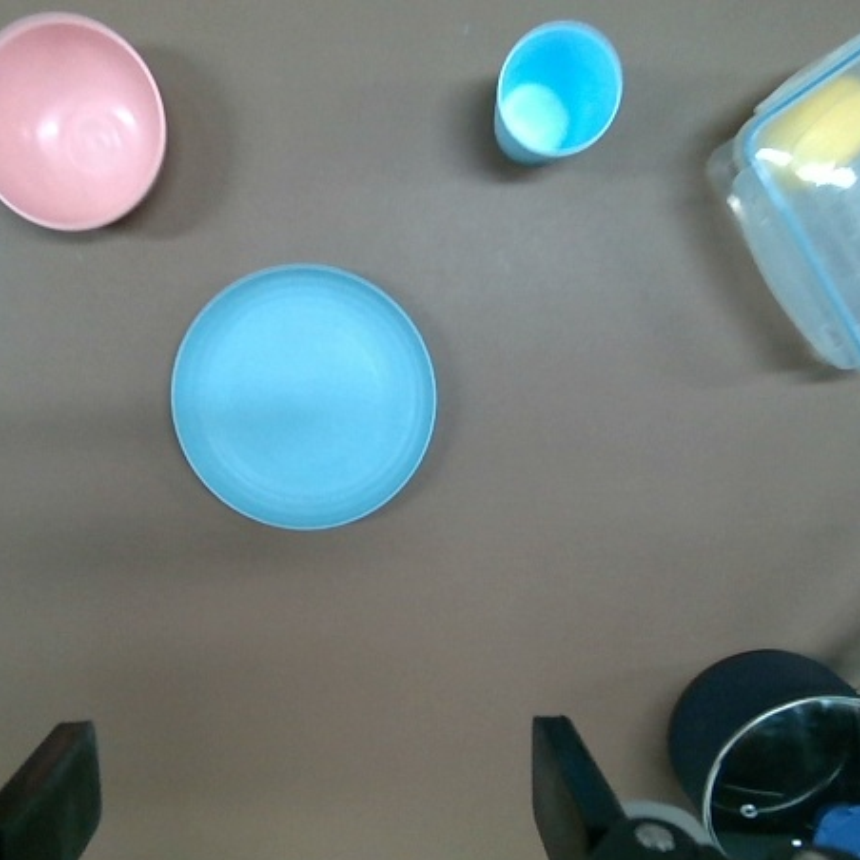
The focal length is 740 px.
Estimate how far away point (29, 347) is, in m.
0.57
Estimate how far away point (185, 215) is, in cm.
55.1
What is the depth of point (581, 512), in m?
0.59
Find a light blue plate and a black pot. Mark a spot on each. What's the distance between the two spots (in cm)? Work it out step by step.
Light blue plate: pixel (305, 398), depth ≈ 57.2 cm
Black pot: pixel (788, 763), depth ≈ 57.7 cm
Difference in the image plane ≈ 47.8 cm
Depth difference = 57.7 − 57.2 = 0.5 cm
Distance = √(difference in the image plane² + depth difference²) = √(47.8² + 0.5²) = 47.8 cm
